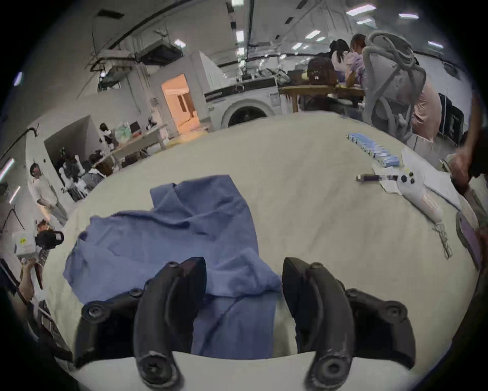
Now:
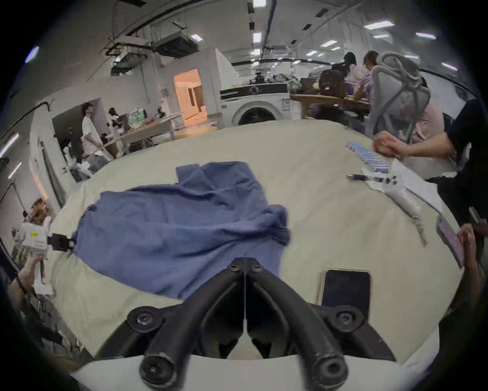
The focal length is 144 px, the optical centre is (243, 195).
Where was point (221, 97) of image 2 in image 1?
[206, 100]
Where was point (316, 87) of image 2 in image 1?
[305, 77]
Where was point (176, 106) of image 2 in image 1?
[167, 114]
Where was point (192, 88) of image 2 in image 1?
[182, 95]
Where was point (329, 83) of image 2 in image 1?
[318, 72]
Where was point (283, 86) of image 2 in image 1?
[270, 80]
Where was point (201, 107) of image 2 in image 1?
[193, 113]
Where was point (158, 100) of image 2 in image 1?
[148, 111]
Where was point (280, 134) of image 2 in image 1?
[271, 132]
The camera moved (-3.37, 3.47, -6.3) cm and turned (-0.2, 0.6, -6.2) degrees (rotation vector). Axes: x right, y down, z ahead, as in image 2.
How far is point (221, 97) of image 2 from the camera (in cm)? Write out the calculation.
In image 1: (206, 100)
Lens distortion: too large to triangulate
Depth by eye ≈ 101.0 cm
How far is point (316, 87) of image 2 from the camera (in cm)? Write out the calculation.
In image 1: (305, 77)
Lens distortion: too large to triangulate
Depth by eye ≈ 94.8 cm
